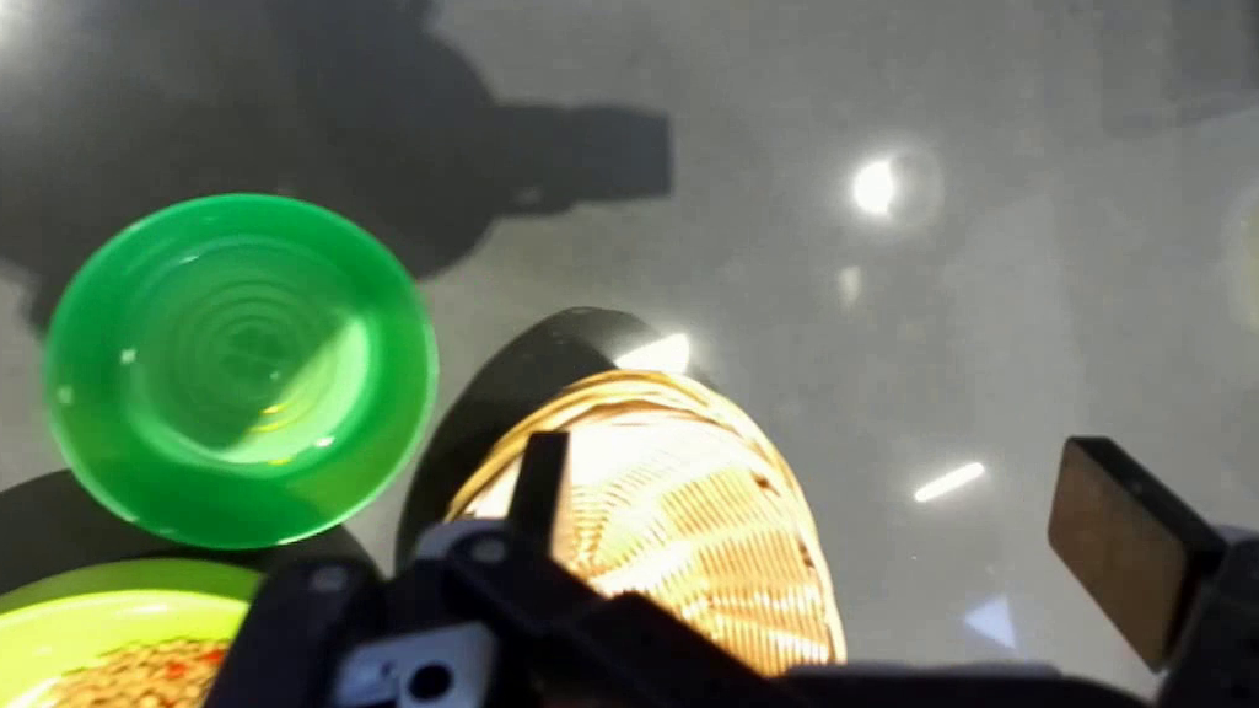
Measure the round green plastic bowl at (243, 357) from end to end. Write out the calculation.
Real span: about 12.3 cm
Opposite edges: (232, 196), (249, 547)
Span in the image = sqrt((249 - 232)^2 + (547 - 196)^2) = 351 px
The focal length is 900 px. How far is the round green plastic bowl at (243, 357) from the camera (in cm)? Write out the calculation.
Depth = focal length * real span / span in the image = 900 * 12.3 / 351 = 31.5 cm
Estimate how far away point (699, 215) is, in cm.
41.2
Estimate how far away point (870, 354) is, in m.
0.463
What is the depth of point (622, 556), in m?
0.402
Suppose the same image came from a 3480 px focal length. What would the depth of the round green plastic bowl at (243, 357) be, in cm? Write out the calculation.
Depth = focal length * real span / span in the image = 3480 * 12.3 / 351 = 121.9 cm
